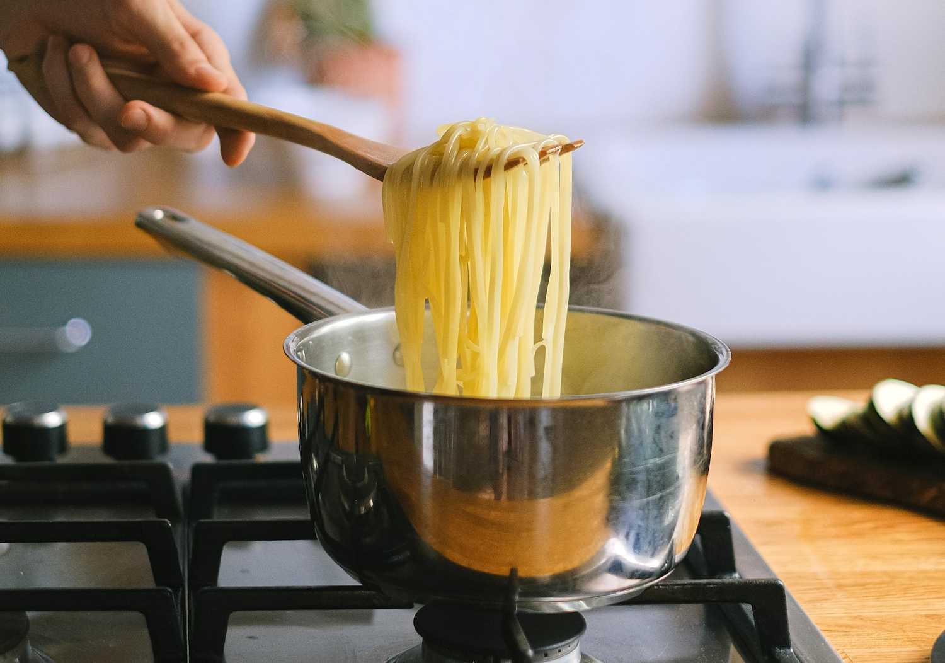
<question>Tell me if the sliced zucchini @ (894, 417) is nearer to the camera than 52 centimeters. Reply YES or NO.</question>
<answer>NO</answer>
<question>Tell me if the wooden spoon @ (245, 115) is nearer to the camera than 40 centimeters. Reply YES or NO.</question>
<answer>NO</answer>
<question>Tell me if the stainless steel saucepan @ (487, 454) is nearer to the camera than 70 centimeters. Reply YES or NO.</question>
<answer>YES</answer>
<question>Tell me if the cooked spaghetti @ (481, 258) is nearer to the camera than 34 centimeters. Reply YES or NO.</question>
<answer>NO</answer>
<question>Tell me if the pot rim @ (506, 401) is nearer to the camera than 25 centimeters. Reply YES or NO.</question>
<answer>NO</answer>
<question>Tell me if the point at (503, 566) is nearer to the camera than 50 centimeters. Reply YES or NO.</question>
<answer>NO</answer>
